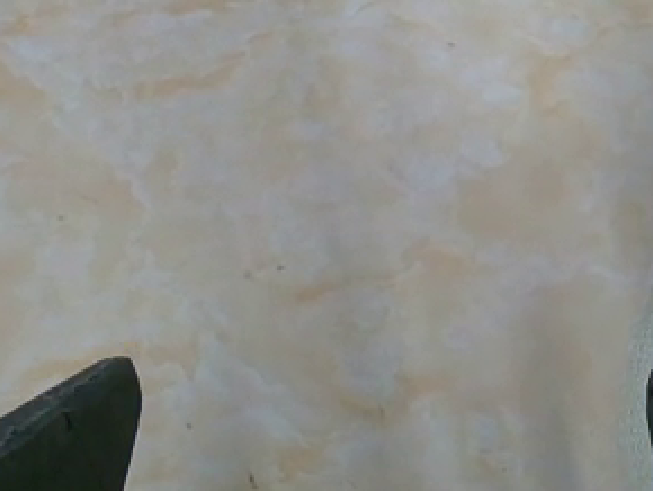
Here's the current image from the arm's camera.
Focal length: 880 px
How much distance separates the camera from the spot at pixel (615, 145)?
It's 390 mm away.
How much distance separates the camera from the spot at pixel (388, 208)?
It's 386 mm away.
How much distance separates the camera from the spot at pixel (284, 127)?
It's 414 mm away.
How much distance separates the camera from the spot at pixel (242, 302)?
It's 371 mm away.
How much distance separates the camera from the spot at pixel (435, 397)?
It's 342 mm away.
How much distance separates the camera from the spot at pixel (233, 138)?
It's 414 mm away.
